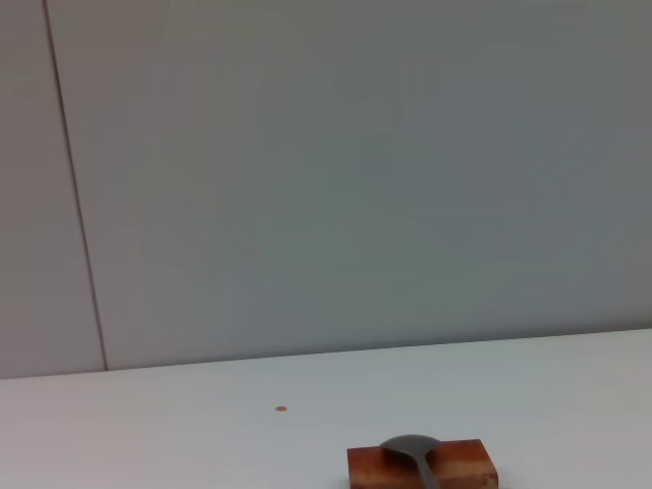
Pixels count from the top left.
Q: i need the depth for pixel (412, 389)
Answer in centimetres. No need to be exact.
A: ~39 centimeters
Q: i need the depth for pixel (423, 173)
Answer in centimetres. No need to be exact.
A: ~44 centimeters
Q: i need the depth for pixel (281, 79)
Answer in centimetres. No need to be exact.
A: ~41 centimeters
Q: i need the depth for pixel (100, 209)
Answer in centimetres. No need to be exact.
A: ~43 centimeters
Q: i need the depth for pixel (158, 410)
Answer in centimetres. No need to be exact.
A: ~39 centimeters
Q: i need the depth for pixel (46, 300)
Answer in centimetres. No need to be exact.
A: ~45 centimeters
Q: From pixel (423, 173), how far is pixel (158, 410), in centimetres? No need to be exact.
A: ~24 centimeters
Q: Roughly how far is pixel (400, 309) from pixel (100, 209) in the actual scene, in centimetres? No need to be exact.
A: ~23 centimeters
